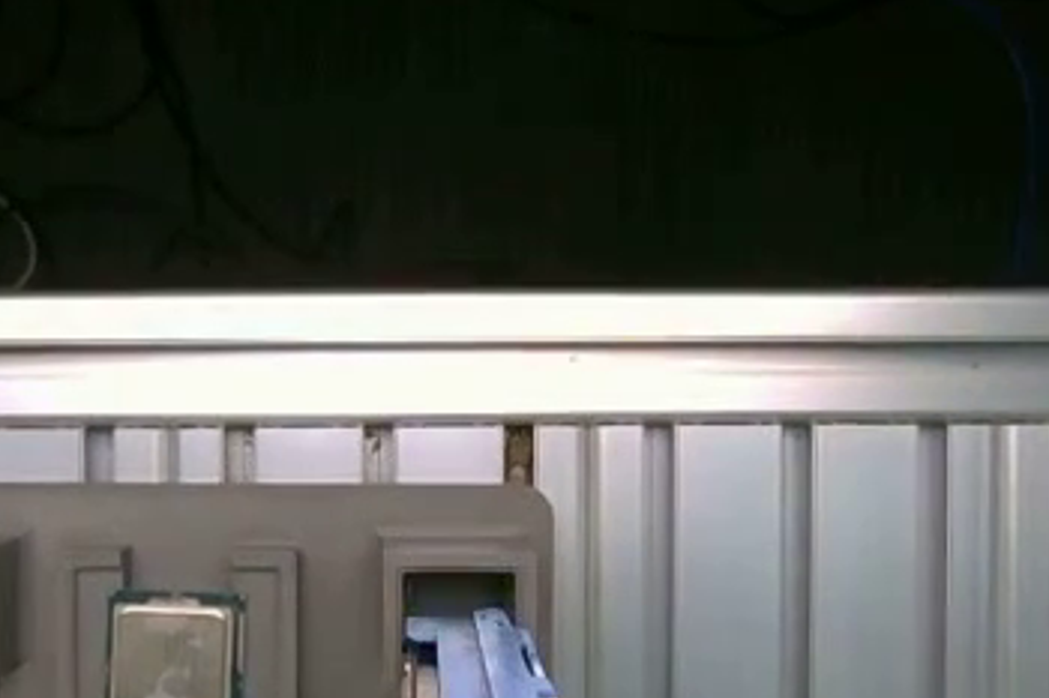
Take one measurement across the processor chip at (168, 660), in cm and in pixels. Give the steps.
Real size: about 3.5 cm
Opposite edges: (109, 660), (238, 660)
Apparent size = 238 - 109 = 129 px
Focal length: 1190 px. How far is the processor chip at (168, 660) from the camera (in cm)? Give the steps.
Distance from the camera = focal length * real size / apparent size = 1190 * 3.5 / 129 = 32.3 cm
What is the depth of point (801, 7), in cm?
116.6
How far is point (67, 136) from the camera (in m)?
1.158
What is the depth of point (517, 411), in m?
0.340
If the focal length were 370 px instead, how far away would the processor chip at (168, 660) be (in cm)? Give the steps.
Distance from the camera = focal length * real size / apparent size = 370 * 3.5 / 129 = 10.0 cm
